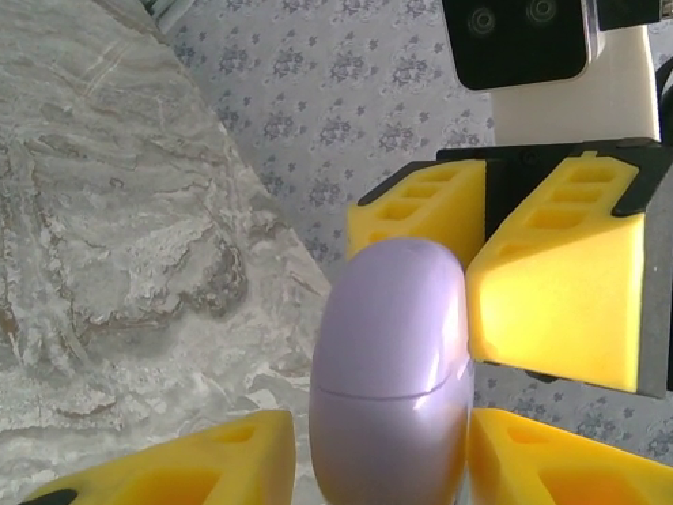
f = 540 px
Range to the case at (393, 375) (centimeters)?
6.7 cm
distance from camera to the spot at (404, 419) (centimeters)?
6.6 cm
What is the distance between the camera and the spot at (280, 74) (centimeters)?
74.8 cm
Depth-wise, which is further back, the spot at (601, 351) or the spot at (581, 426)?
the spot at (581, 426)
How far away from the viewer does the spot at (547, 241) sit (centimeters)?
9.5 cm
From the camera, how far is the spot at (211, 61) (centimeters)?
78.4 cm
